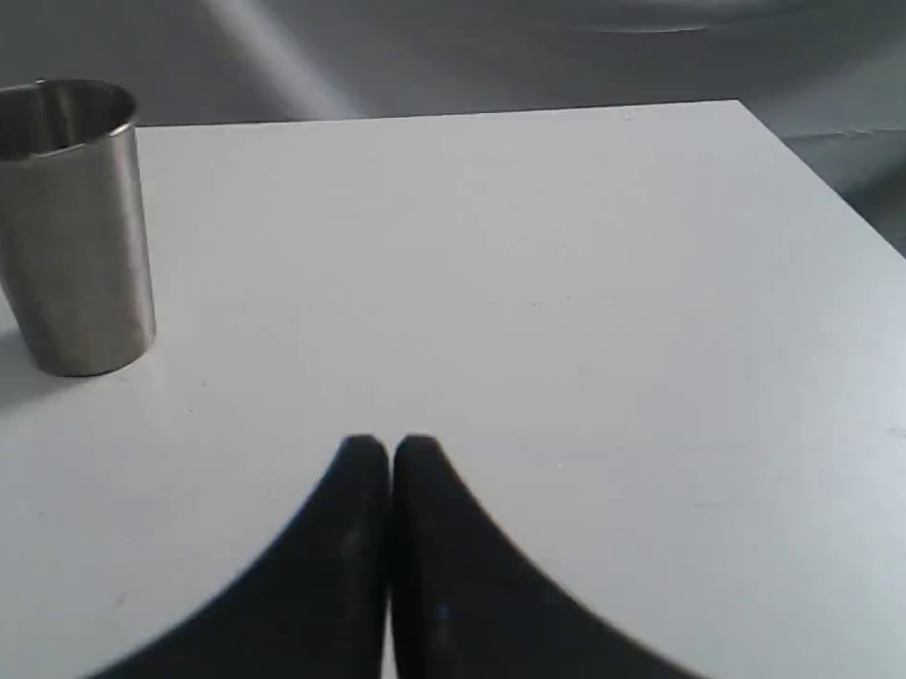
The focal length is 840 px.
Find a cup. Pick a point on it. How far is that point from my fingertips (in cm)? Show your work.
Where the fingertips would meet: at (397, 504), depth ≈ 12.1 cm
Cup: at (51, 225), depth ≈ 35.8 cm
Ahead = object depth - fingertip depth = 35.8 - 12.1 = 23.7 cm
Right of the fingertips ≈ -14.1 cm
Down from the fingertips ≈ -6.6 cm
Total distance = √(ahead² + right² + down²) = √(23.7² + (-14.1)² + (-6.6)²) = 28.4 cm
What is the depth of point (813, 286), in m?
0.484
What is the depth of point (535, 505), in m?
0.346
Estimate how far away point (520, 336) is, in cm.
44.4
